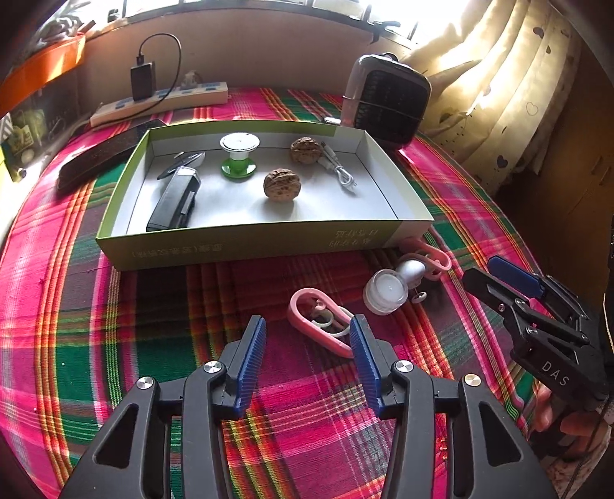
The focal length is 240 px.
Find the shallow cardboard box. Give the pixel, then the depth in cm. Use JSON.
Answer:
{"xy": [268, 239], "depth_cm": 14.3}

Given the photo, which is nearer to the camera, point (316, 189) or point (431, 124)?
point (316, 189)

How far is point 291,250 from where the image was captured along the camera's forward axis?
6.30 inches

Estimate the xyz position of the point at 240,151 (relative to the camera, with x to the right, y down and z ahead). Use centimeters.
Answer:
(-5.5, -9.0, 17.5)

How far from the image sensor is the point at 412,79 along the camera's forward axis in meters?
0.221

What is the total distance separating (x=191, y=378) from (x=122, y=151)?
0.264 metres

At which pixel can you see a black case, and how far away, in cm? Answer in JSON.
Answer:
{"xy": [174, 201], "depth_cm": 13.7}

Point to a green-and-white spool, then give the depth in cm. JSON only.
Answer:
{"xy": [238, 157], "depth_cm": 18.6}

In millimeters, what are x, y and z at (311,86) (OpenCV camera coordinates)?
(11, -416, 455)

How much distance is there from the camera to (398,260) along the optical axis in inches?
7.00

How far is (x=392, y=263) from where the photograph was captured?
0.182 meters

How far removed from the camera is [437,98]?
431mm

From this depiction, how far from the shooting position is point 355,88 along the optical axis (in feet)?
0.795

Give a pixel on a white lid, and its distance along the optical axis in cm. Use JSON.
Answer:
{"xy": [385, 291], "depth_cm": 14.4}

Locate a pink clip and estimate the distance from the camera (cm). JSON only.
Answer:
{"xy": [319, 322], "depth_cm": 13.4}

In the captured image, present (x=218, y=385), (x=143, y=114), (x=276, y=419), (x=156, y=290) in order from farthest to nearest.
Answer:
(x=143, y=114) > (x=156, y=290) > (x=276, y=419) > (x=218, y=385)

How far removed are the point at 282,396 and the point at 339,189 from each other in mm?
186

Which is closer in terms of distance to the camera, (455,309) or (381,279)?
(381,279)

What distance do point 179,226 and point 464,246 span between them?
0.276 meters

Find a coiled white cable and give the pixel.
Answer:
(339, 169)

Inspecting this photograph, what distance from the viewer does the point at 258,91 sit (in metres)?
0.387

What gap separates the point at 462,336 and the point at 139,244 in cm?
24.0

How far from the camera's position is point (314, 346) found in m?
0.133
